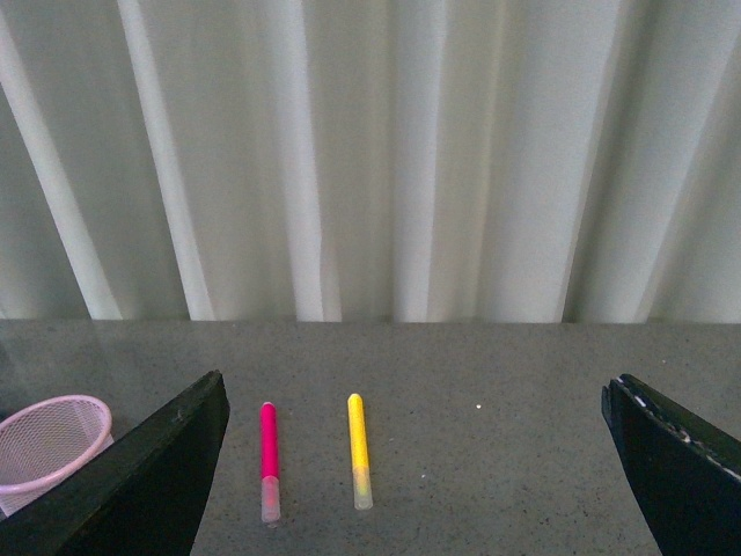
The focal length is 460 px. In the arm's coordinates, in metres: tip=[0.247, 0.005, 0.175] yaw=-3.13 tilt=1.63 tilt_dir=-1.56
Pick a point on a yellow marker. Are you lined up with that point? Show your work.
Yellow marker: at (359, 446)
Where the gripper would land if it went straight down: below the picture
Gap right in the picture ~ -0.028 m
Gap up in the picture ~ 0.247 m
Picture right, in the arm's axes = (cos(yaw), sin(yaw)) = (cos(-3.13), sin(-3.13)) = (-1.000, -0.012)
Picture up, in the arm's axes = (-sin(yaw), cos(yaw)) = (0.012, -1.000)
Move = gap right * picture right + gap up * picture up = -0.028 * (-1.000, -0.012) + 0.247 * (0.012, -1.000) = (0.031, -0.247) m
Goal = tip + move = (0.247, 0.005) + (0.031, -0.247) = (0.278, -0.242) m
Length of the move = sqrt(0.031**2 + (-0.247)**2) = 0.249 m
Lined up (within 0.02 m)? 0.249 >= 0.02, so no
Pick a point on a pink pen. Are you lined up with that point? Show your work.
Pink pen: at (271, 468)
Where the gripper would land if it went straight down: below the picture
Gap right in the picture ~ -0.109 m
Gap up in the picture ~ 0.223 m
Picture right, in the arm's axes = (cos(yaw), sin(yaw)) = (cos(-3.13), sin(-3.13)) = (-1.000, -0.012)
Picture up, in the arm's axes = (-sin(yaw), cos(yaw)) = (0.012, -1.000)
Move = gap right * picture right + gap up * picture up = -0.109 * (-1.000, -0.012) + 0.223 * (0.012, -1.000) = (0.112, -0.222) m
Goal = tip + move = (0.247, 0.005) + (0.112, -0.222) = (0.359, -0.217) m
Length of the move = sqrt(0.112**2 + (-0.222)**2) = 0.249 m
Lined up (within 0.02 m)? 0.249 >= 0.02, so no
